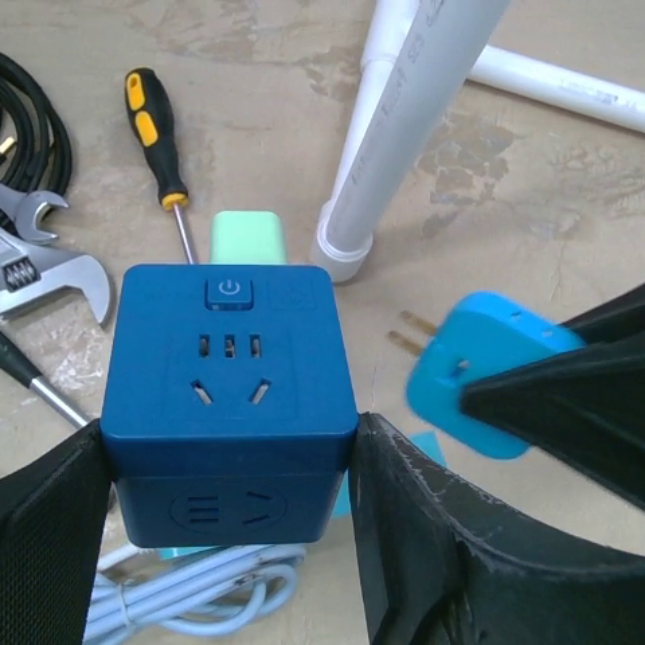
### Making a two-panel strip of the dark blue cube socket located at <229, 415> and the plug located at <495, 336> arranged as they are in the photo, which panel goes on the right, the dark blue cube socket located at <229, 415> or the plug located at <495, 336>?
The plug.

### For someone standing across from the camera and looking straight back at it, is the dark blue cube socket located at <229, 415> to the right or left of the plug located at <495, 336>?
Right.

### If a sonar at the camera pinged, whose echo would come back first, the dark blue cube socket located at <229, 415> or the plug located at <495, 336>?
The dark blue cube socket.

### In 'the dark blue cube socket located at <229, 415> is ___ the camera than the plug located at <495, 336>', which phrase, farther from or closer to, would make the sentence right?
Closer to.

